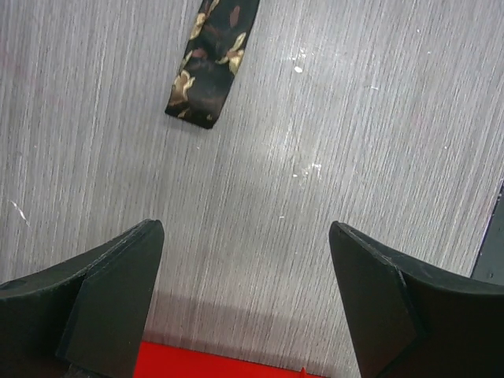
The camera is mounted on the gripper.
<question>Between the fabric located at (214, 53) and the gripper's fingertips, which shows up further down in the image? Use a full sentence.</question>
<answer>In the image, the gripper's fingertips appear further down.</answer>
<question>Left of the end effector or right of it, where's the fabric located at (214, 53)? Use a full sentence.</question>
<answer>In the photo, the fabric located at (214, 53) is found to the left of the gripper.</answer>
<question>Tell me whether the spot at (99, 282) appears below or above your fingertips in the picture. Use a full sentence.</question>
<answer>In the picture, the spot at (99, 282) is below the fingertips.</answer>
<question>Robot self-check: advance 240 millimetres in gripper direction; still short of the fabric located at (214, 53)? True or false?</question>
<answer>false</answer>
